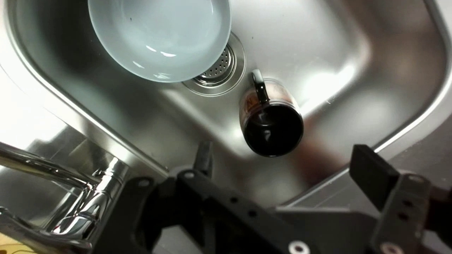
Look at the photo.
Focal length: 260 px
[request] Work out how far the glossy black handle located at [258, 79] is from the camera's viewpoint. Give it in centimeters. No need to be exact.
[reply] 42 cm.
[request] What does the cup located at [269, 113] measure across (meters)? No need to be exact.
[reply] 0.09 m.
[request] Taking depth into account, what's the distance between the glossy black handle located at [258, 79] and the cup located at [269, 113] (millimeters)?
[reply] 68 mm.
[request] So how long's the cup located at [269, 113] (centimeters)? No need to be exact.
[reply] 15 cm.
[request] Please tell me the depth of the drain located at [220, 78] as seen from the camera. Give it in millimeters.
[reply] 439 mm.
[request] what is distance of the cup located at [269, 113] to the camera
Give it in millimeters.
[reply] 388 mm.
